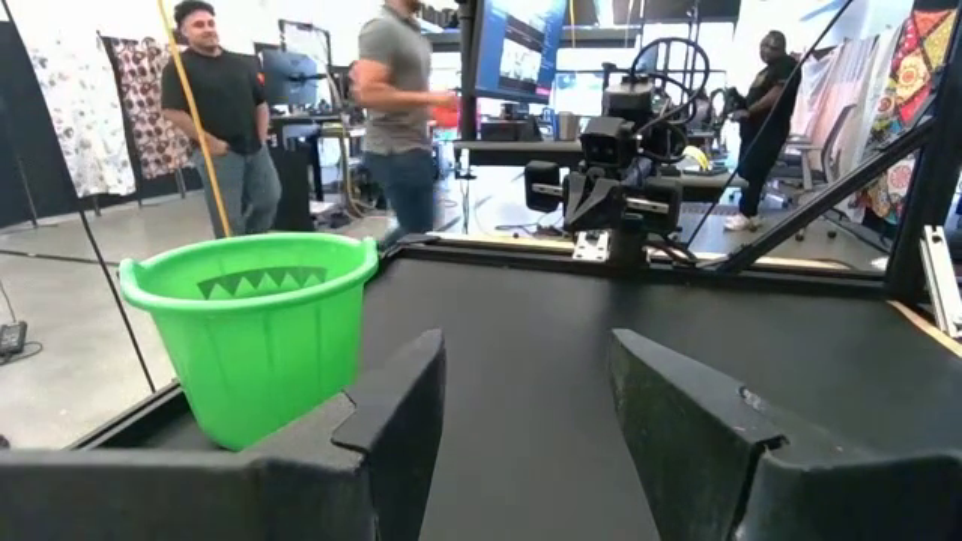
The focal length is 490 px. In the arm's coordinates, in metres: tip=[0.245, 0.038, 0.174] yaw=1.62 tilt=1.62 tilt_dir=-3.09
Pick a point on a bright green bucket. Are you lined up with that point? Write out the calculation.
Bright green bucket: pixel (251, 299)
Going straight down, the gripper lands: below the image
Offset right in the image ≈ -0.151 m
Offset up in the image ≈ 0.174 m
Image right, in the arm's axes = (cos(yaw), sin(yaw)) = (cos(1.62), sin(1.62)) = (-0.049, 0.999)
Image up, in the arm's axes = (-sin(yaw), cos(yaw)) = (-0.999, -0.049)
Move = offset right × image right + offset up × image up = -0.151 × (-0.049, 0.999) + 0.174 × (-0.999, -0.049) = (-0.166, -0.159) m
Target = tip + move = (0.245, 0.038) + (-0.166, -0.159) = (0.079, -0.121) m
Length of the move = √((-0.166)² + (-0.159)²) = 0.230 m
Lined up (within 0.02 m)? 0.230 ≥ 0.02, so no
